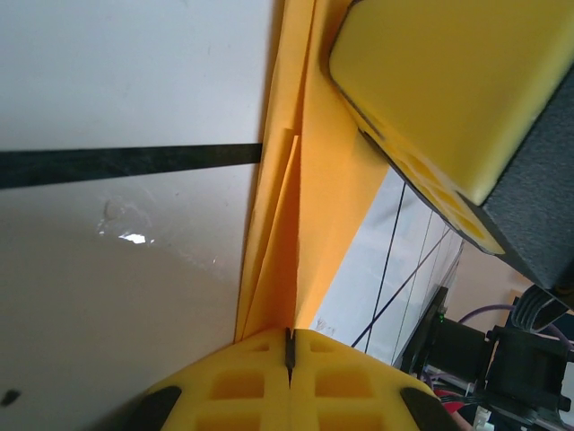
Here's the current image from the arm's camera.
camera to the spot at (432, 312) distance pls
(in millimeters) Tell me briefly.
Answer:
About 439 mm.
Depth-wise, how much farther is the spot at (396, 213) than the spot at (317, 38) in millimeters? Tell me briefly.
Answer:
Approximately 109 mm.
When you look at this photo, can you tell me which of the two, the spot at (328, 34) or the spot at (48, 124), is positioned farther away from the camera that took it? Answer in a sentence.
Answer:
That would be the spot at (328, 34).
